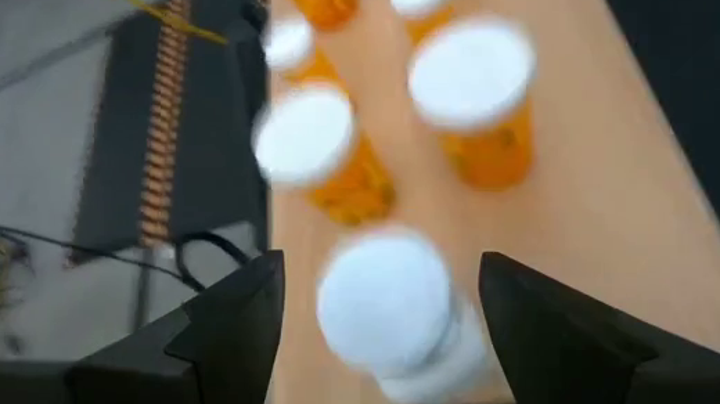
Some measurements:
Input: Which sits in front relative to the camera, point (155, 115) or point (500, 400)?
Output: point (500, 400)
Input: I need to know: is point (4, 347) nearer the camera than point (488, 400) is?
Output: no
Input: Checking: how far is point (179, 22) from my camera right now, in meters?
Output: 2.24 metres
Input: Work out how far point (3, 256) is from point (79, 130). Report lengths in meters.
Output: 0.71 metres
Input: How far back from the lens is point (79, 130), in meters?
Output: 2.25 metres
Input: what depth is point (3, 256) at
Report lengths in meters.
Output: 2.07 metres
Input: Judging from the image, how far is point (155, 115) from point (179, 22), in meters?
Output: 0.55 metres
